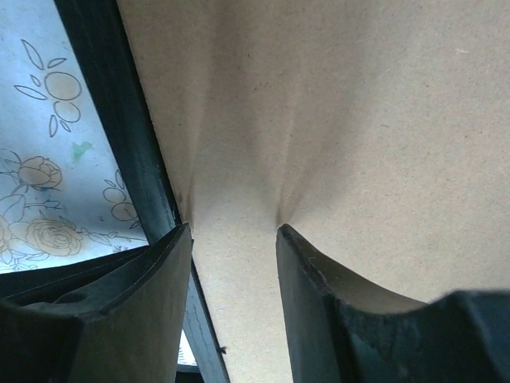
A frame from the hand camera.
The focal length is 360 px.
Operator: Please check if the fingers are aligned to the brown board located at [394, 109] within 3.1 cm.
Robot: No
Operator: How far is the brown board located at [394, 109] from where the picture was taken in cm? Roughly is fine.
Robot: 12
